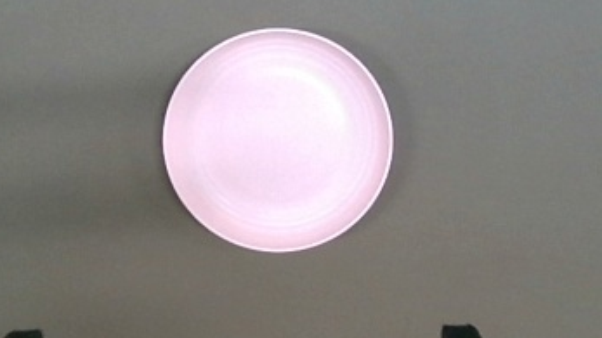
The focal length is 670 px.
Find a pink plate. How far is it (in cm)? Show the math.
Location: (278, 123)
Edge pixels: (163, 141), (391, 141)
Apparent size = 391 - 163 = 228 px
Physical size ≈ 19.6 cm
Distance from the camera = focal length * physical size / apparent size = 670 * 19.6 / 228 = 57.6 cm
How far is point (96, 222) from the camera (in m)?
0.615
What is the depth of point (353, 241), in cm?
61.6
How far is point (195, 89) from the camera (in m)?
0.578
